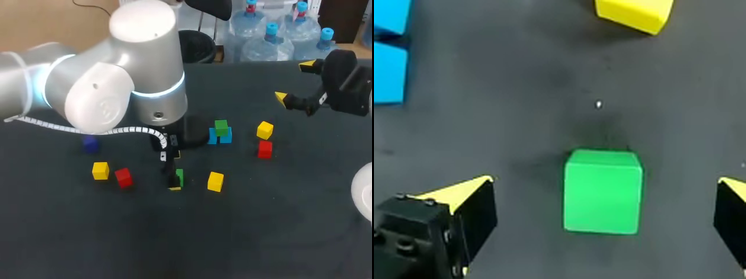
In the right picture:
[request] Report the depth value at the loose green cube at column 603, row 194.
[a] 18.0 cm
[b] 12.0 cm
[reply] b
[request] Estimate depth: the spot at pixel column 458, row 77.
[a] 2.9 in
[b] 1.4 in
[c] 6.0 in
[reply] c
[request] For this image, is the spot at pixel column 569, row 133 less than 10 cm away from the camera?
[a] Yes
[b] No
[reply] b
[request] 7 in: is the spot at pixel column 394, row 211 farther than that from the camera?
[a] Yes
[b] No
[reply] b
